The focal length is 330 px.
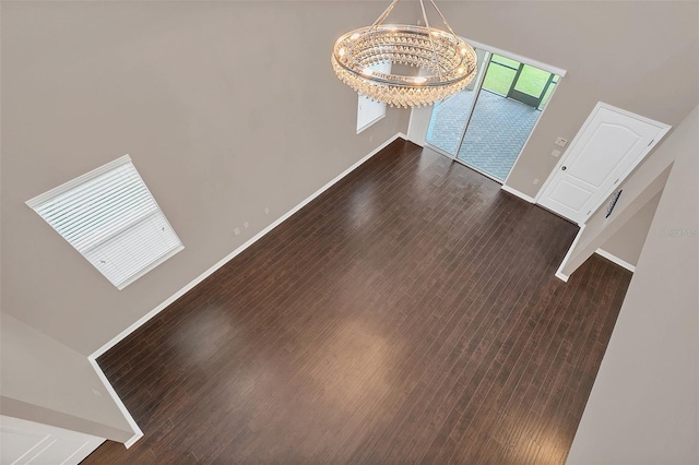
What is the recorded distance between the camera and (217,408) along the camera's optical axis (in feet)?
11.8

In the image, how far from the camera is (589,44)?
12.8 feet

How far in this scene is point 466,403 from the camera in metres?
3.76

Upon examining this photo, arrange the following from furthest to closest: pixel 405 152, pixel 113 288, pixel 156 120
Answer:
1. pixel 405 152
2. pixel 113 288
3. pixel 156 120

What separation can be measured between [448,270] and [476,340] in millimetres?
1037

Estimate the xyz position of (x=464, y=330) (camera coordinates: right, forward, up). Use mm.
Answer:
(1474, 4277, -1250)

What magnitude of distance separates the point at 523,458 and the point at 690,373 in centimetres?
319

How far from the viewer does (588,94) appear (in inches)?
167

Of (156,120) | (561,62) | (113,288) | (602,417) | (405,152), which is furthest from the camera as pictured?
(405,152)

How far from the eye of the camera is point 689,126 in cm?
326

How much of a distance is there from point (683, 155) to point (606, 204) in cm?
213

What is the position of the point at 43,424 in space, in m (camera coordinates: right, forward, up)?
(-2.18, 2.38, -1.36)

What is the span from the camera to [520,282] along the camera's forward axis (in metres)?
4.75

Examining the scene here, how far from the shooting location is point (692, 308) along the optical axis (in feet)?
4.13

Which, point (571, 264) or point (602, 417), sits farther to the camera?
point (571, 264)

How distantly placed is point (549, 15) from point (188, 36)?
13.1ft

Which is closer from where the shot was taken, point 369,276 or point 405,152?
point 369,276

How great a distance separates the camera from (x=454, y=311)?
4.43 m

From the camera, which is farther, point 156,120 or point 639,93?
point 639,93

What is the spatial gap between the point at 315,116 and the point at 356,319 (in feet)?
9.02

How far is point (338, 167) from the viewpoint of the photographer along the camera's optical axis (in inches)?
222

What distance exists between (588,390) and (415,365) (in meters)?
1.98

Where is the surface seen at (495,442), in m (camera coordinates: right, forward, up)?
(1.54, 3.54, -2.22)
